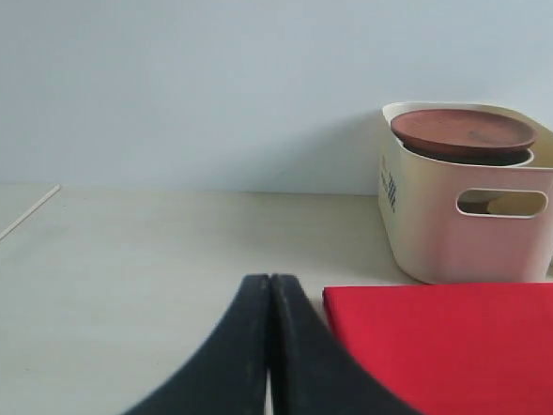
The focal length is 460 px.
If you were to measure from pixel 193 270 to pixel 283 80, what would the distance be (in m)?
0.262

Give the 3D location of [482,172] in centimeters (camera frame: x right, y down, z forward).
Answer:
(18.3, -3.2, 41.7)

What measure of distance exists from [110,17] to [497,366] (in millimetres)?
544

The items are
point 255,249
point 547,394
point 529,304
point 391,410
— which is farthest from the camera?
point 255,249

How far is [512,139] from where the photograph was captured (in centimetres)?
46.7

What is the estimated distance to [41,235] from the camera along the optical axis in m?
0.561

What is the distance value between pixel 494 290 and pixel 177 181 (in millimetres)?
423

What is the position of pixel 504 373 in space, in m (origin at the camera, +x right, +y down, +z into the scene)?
(0.178, 0.129, 0.374)

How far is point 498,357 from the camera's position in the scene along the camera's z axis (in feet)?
1.273

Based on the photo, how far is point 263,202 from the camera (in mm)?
646

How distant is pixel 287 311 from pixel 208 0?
1.700 ft

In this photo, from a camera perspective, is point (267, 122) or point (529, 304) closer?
point (529, 304)

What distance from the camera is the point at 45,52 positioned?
0.573 metres

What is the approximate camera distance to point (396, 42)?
1.811 feet

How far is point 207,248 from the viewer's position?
540mm

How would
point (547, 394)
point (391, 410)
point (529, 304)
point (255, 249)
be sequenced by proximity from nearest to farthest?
point (391, 410) < point (547, 394) < point (529, 304) < point (255, 249)

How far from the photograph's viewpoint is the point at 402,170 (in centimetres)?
46.7

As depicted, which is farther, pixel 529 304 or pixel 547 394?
pixel 529 304

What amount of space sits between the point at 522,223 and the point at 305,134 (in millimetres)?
283

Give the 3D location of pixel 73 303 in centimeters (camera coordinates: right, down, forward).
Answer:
(-19.5, 9.2, 45.0)

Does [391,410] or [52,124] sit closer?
[391,410]

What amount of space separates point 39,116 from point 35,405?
1.329 ft

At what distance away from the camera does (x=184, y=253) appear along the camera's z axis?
20.85 inches
